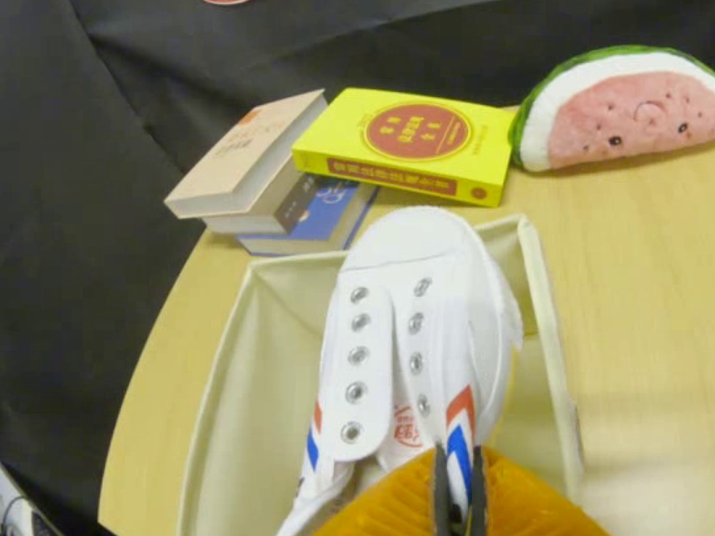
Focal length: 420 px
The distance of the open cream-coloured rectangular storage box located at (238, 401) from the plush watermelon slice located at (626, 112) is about 48.9 centimeters.
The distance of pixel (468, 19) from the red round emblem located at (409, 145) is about 33.6 centimeters.
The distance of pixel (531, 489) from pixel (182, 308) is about 57.1 centimeters.
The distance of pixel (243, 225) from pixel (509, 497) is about 50.2 centimeters.
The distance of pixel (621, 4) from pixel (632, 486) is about 76.0 centimeters.
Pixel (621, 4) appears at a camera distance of 45.7 centimeters.
